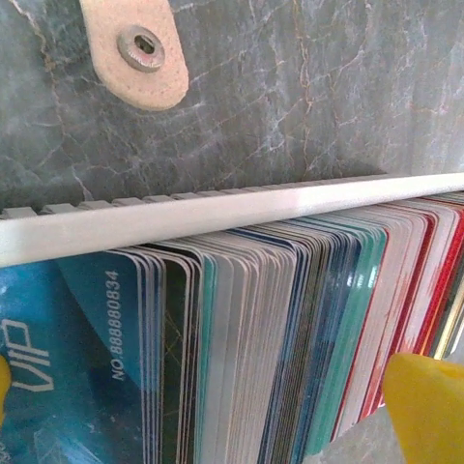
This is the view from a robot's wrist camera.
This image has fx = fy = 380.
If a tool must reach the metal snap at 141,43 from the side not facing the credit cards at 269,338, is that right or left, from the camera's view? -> left
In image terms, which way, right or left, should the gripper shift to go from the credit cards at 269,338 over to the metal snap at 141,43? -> left
